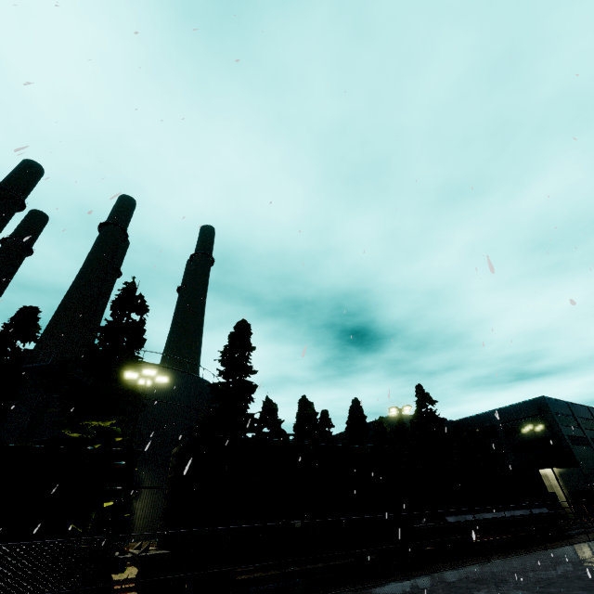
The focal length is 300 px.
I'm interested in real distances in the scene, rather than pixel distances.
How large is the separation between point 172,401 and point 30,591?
18579mm

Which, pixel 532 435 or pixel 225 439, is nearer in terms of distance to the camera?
pixel 225 439

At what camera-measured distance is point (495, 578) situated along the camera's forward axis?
423 inches

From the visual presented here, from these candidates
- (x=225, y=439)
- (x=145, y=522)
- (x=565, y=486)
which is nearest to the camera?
(x=225, y=439)

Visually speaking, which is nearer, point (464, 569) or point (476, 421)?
point (464, 569)

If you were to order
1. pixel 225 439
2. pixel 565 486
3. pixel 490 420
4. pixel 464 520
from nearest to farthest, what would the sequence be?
pixel 225 439, pixel 464 520, pixel 565 486, pixel 490 420

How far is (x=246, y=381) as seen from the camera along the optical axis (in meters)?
26.3

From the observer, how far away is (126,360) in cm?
2223

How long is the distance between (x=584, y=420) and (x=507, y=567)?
56034 millimetres

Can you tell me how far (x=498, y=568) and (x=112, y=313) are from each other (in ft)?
91.2

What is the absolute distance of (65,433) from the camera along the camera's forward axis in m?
17.3

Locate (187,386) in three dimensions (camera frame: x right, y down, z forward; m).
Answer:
(-10.20, 8.37, 27.77)

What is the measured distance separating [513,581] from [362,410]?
34.2 m

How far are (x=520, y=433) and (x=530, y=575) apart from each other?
48.1 metres

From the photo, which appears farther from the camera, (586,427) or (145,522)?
(586,427)

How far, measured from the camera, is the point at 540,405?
46.7 m

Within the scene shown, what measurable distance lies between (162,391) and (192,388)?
2995 millimetres

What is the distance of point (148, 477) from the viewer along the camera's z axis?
22.2 m

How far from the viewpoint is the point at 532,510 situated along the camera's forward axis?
19062mm

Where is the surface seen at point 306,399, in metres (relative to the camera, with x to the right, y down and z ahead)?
(1.52, 16.05, 46.47)

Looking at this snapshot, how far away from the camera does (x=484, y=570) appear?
12.1 meters

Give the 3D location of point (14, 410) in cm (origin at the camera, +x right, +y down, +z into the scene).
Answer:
(-2235, 899, 2348)

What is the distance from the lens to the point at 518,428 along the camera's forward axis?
48.7 m
